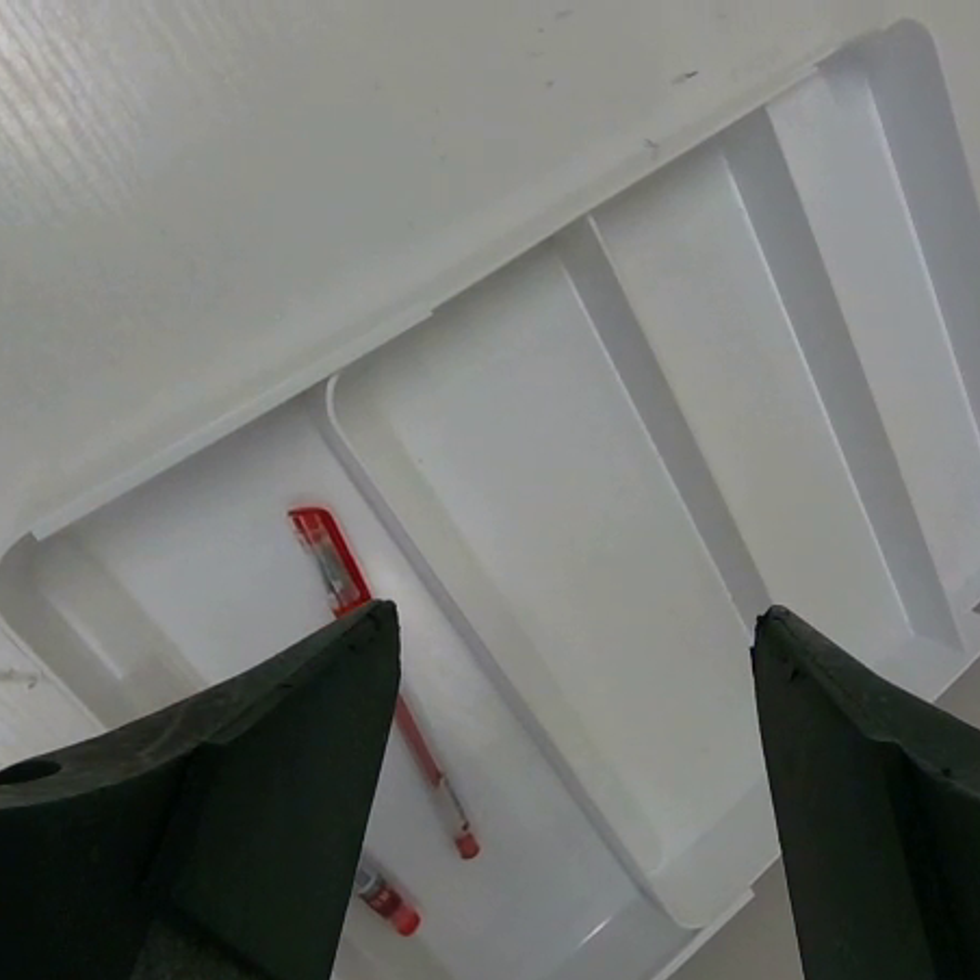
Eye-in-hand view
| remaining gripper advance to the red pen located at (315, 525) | 9.2 cm |
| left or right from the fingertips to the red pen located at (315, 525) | left |
